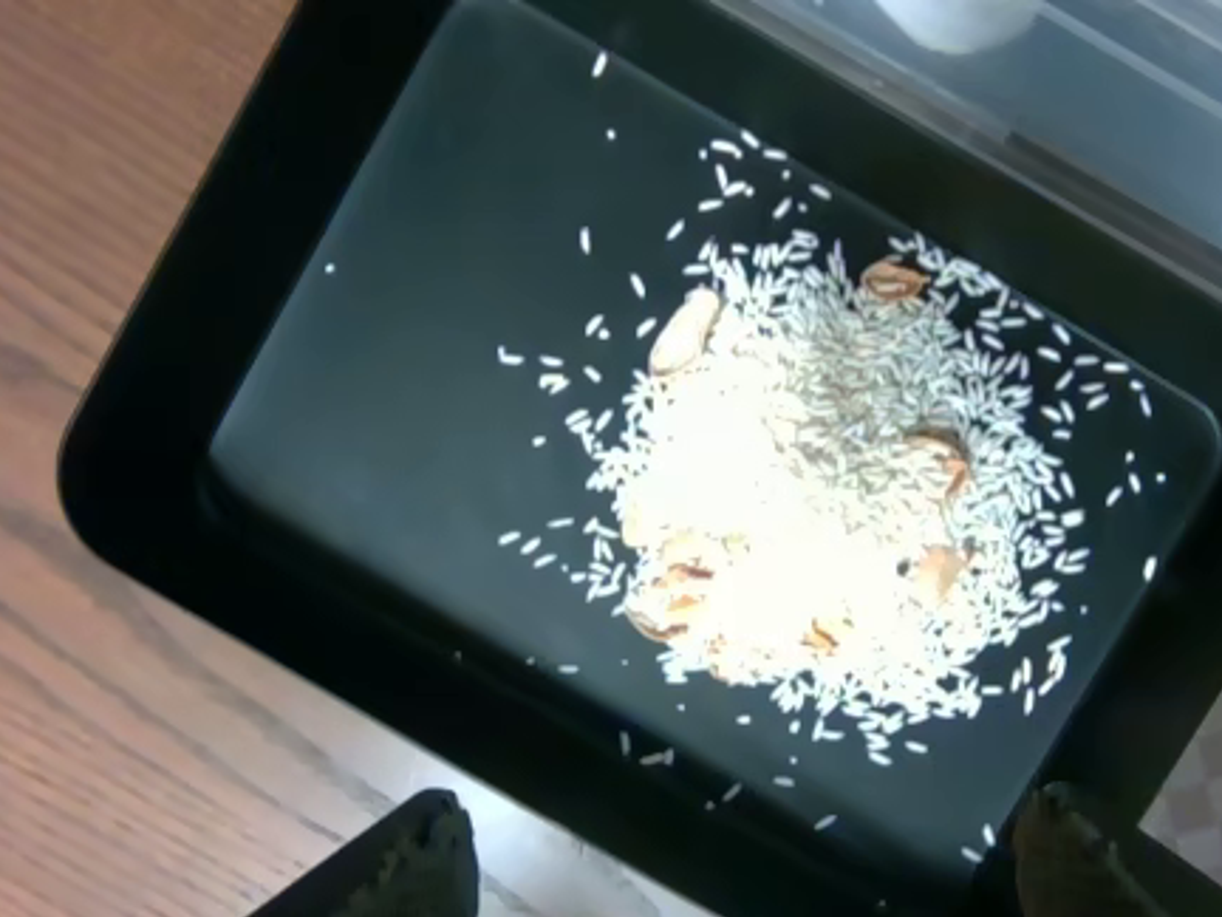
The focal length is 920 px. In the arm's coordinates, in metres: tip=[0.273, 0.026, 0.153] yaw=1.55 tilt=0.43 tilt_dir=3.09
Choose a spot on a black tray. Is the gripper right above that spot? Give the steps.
Black tray: at (295, 482)
Going straight down, the gripper lands at: (728, 615)
Error right in the image ≈ -0.122 m
Error up in the image ≈ 0.036 m
Image right, in the arm's axes = (cos(yaw), sin(yaw)) = (cos(1.55), sin(1.55)) = (0.021, 1.000)
Image up, in the arm's axes = (-sin(yaw), cos(yaw)) = (-1.000, 0.021)
Move = error right · image right + error up · image up = -0.122 · (0.021, 1.000) + 0.036 · (-1.000, 0.021) = (-0.039, -0.121) m
Target = tip + move = (0.273, 0.026) + (-0.039, -0.121) = (0.234, -0.095) m
Distance to move = √((-0.039)² + (-0.121)²) = 0.127 m
Lined up (within 0.02 m)? 0.127 ≥ 0.02, so no
